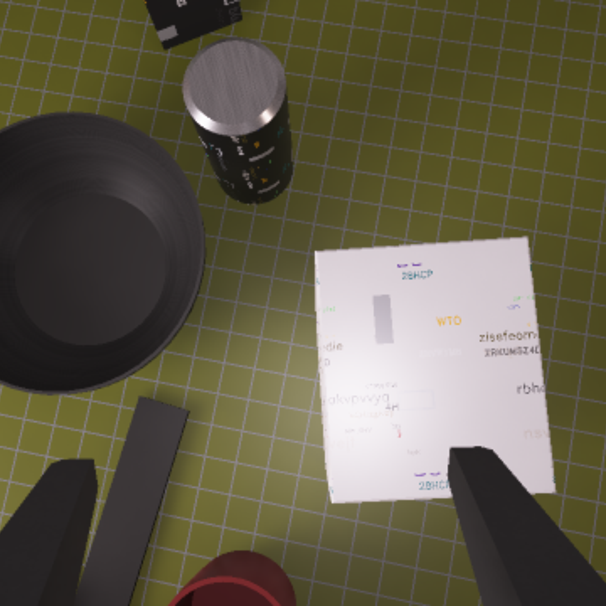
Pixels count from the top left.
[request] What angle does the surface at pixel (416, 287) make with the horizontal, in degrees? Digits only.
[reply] 0
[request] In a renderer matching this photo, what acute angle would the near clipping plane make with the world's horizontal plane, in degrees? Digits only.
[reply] 9
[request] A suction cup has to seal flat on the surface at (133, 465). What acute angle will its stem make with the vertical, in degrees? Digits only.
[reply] 0
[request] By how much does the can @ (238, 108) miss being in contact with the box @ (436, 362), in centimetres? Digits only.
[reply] 8.8
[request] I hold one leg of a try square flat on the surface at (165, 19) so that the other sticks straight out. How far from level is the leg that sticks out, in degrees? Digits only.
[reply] 0
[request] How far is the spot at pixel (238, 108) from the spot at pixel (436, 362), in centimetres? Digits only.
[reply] 17.9
